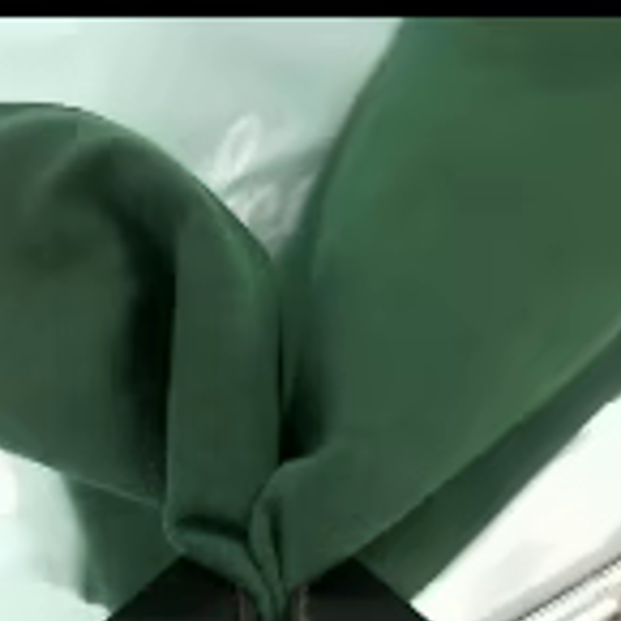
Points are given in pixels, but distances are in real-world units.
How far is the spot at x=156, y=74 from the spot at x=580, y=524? Approx. 23.6 centimeters
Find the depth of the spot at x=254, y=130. Approx. 30.4 centimeters
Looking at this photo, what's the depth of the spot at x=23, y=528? Approx. 28.1 centimeters
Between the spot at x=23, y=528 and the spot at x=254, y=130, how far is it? Approx. 13.2 centimeters
